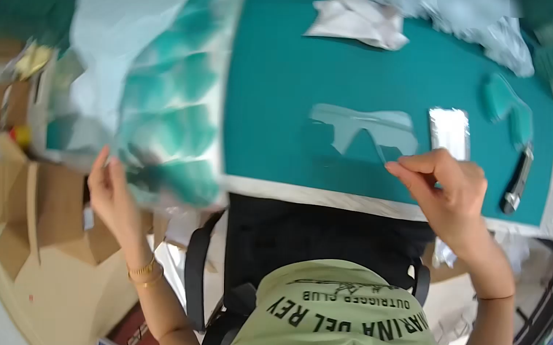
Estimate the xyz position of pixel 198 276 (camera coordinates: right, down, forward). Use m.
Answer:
(-0.165, 0.216, 0.416)

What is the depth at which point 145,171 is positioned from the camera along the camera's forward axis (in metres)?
0.296

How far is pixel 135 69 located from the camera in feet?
0.860

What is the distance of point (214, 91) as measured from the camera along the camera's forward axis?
257 millimetres

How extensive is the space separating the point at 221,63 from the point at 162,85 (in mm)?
88

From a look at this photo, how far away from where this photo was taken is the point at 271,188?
0.287 metres

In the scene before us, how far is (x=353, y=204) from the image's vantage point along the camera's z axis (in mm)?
283

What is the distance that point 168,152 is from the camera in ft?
0.907

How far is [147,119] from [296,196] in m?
0.232

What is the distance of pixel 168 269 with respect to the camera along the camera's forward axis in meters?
0.987

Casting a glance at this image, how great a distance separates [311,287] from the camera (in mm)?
233

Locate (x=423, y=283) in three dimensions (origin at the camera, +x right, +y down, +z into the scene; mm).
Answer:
(332, 243, 379)

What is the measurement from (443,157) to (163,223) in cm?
100.0

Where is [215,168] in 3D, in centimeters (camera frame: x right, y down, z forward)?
(-7.7, -0.6, 27.7)

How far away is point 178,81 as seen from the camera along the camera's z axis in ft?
0.844
